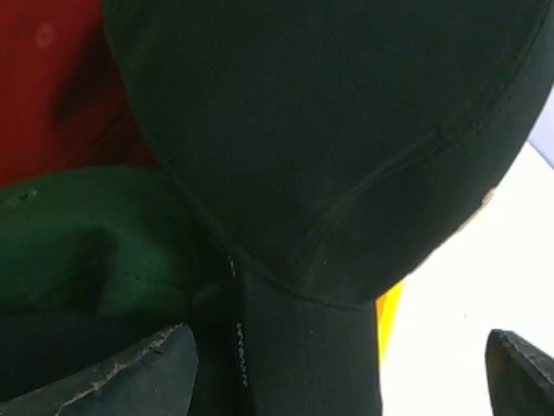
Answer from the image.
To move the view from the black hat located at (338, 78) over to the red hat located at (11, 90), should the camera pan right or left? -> left
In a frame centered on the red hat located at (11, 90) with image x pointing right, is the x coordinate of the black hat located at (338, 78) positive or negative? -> positive
